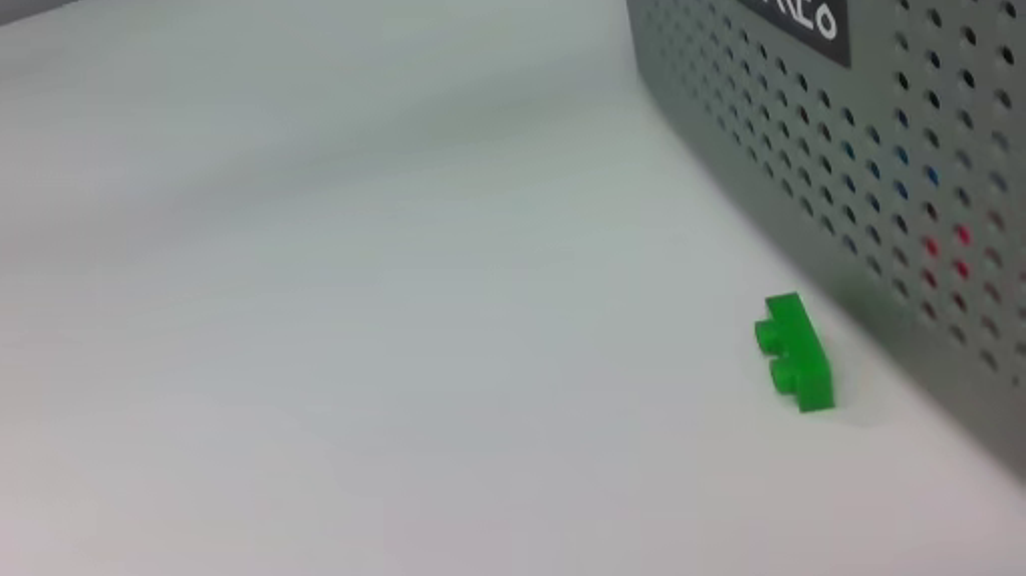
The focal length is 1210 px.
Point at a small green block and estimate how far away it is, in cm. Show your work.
Location: (788, 338)
Opposite edges: (771, 297), (815, 409)
Size in pixels = √((815 − 771)² + (409 − 297)²) = 120 px
True size ≈ 3.4 cm
Depth = focal length × true size / size in pixels = 1210 × 3.4 / 120 = 34.3 cm
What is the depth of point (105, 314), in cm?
43.8
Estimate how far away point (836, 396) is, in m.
0.332
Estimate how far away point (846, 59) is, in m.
0.291
